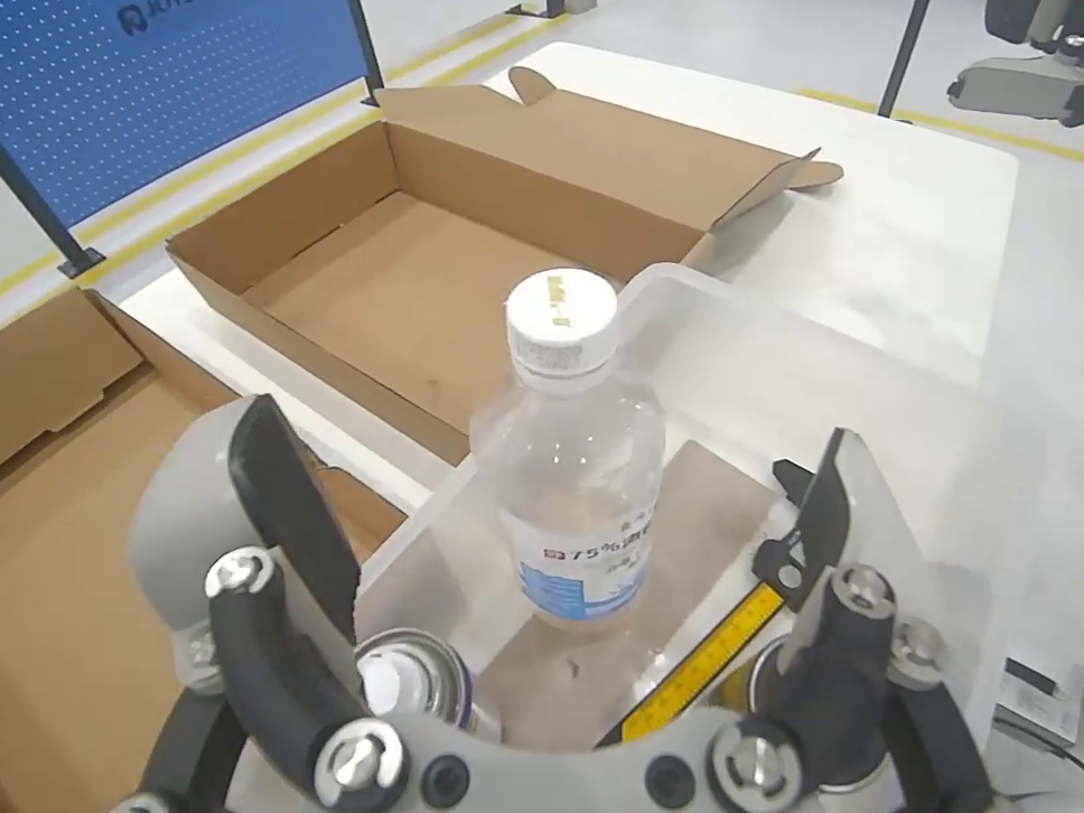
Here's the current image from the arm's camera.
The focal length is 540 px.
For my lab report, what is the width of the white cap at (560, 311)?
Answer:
2.9cm
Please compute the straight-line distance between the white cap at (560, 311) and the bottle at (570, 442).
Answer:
4.1cm
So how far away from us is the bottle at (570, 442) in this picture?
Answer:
16.5cm
